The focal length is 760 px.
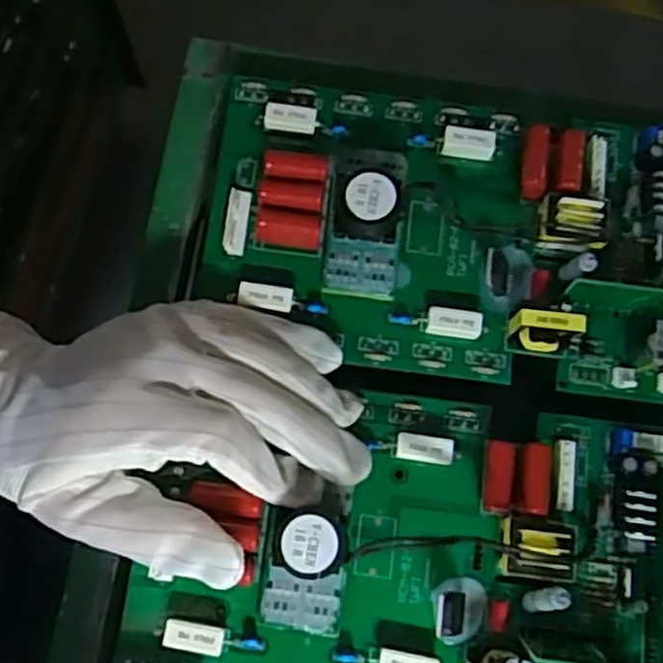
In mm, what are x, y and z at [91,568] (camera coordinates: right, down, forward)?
(-98, 97, 313)

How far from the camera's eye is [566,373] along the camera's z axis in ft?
1.065

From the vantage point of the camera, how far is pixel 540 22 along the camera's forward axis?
1499mm

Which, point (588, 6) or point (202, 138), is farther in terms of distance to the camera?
point (588, 6)

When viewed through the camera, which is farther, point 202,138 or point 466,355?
point 202,138

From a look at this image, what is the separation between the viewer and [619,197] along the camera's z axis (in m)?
0.340

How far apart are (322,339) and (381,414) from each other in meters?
0.040

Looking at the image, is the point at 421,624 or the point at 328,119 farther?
the point at 328,119

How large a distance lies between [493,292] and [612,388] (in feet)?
0.210

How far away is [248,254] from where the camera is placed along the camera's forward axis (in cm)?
33.2

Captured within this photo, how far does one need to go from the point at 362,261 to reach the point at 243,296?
0.053 metres

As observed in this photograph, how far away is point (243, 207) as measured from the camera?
0.329 m

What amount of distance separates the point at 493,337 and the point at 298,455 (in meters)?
0.100

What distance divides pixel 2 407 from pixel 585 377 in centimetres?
23.5

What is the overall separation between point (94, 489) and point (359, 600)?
0.111m

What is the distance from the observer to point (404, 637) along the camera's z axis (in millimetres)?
296

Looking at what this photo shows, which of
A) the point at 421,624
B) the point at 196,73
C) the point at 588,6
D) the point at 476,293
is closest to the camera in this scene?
the point at 421,624

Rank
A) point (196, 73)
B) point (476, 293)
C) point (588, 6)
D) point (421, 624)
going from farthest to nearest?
point (588, 6) → point (196, 73) → point (476, 293) → point (421, 624)

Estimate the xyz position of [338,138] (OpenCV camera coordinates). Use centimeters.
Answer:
(0.3, -8.6, 34.1)

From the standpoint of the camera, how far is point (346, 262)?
32.6 centimetres

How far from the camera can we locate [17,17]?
943 millimetres

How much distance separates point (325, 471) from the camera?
0.293 m

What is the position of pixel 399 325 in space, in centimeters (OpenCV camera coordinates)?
(2.9, -0.3, 32.6)
